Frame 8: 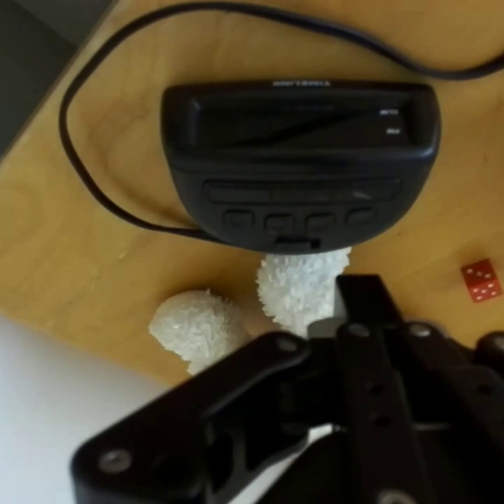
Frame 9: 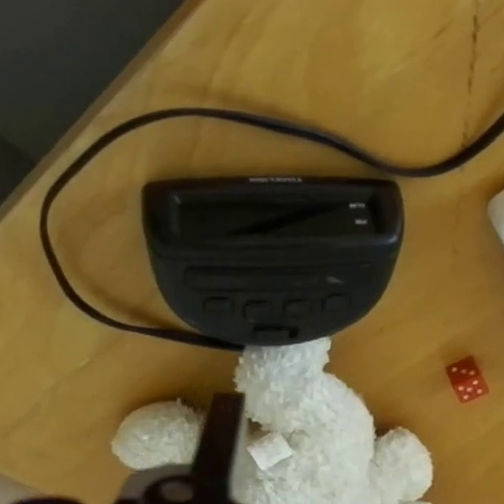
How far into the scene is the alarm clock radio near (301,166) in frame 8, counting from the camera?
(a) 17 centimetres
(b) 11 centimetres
a
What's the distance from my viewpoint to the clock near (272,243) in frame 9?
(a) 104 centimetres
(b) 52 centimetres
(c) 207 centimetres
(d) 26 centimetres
d
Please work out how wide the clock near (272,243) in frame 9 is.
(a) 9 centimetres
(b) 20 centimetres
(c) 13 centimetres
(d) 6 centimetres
a
